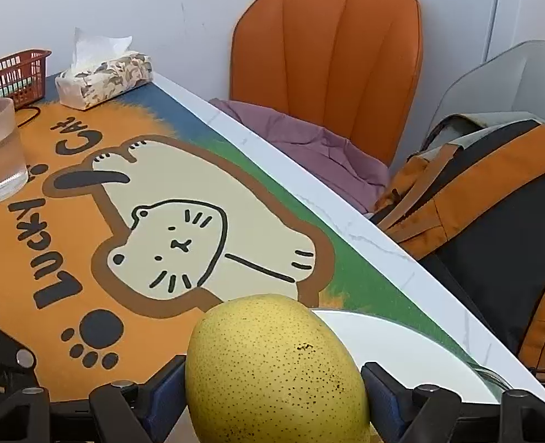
Find a pear and give the pixel. Write "can't see it" for anything that's not in the picture.
x=277, y=394

Tell me the distance from the camera to the point at x=306, y=272. Measure in inches.
Along the camera's viewing axis, the point at x=306, y=272 is 12.6 inches out.

From where the camera is, is the point at x=235, y=225 the more distant one compared to the point at x=219, y=98? Reply YES or NO.
NO

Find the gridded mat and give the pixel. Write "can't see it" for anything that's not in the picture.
can't see it

Estimate the distance that separates the point at x=512, y=416 and the cat mat @ x=175, y=239. Measure in inches. Write "can't see it" for anything that's not in the picture.
The Euclidean distance from the point at x=512, y=416 to the cat mat @ x=175, y=239 measures 12.2 inches.

Where in the image can you see a plate? Write "can't see it" for anything that's not in the picture.
x=418, y=350

